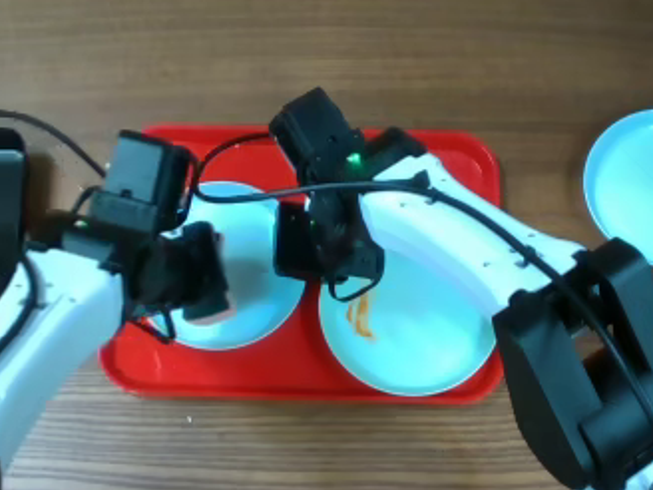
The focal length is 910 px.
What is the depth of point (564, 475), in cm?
54.4
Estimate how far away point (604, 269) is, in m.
0.508
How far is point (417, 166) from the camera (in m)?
0.642
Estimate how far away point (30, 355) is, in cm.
50.6
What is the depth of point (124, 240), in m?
0.603
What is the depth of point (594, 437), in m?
0.515
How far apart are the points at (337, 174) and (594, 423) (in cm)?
26.3
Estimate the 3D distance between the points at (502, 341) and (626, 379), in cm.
7.9
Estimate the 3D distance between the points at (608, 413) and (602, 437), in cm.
1.4
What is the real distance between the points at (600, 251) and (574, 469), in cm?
12.5
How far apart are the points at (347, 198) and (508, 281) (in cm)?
17.6
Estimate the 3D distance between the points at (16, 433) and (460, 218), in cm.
30.1
